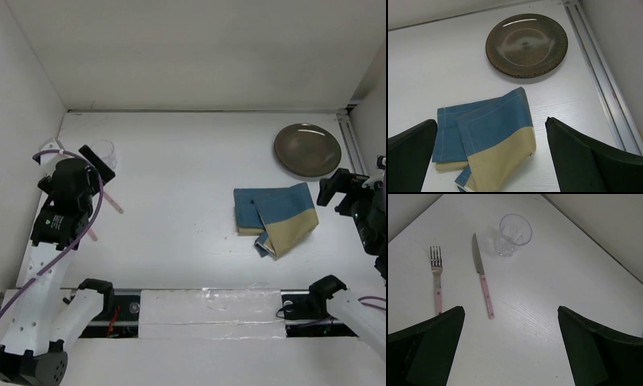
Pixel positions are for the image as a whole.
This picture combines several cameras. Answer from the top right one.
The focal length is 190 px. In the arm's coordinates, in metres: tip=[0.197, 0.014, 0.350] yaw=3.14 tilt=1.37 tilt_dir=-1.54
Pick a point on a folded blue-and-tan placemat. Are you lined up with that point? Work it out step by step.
Folded blue-and-tan placemat: at (487, 139)
Spot straight below the gripper: (519, 174)
Error right in the picture ≈ -0.069 m
Error up in the picture ≈ 0.075 m
Picture right, in the arm's axes = (cos(yaw), sin(yaw)) = (cos(3.14), sin(3.14)) = (-1.000, 0.002)
Picture up, in the arm's axes = (-sin(yaw), cos(yaw)) = (-0.002, -1.000)
Move = error right × picture right + error up × picture up = -0.069 × (-1.000, 0.002) + 0.075 × (-0.002, -1.000) = (0.069, -0.075) m
New position = tip + move = (0.197, 0.014) + (0.069, -0.075) = (0.266, -0.061) m
Distance to move = √(0.069² + (-0.075)²) = 0.102 m
Lined up (within 0.02 m)? 0.102 ≥ 0.02, so no
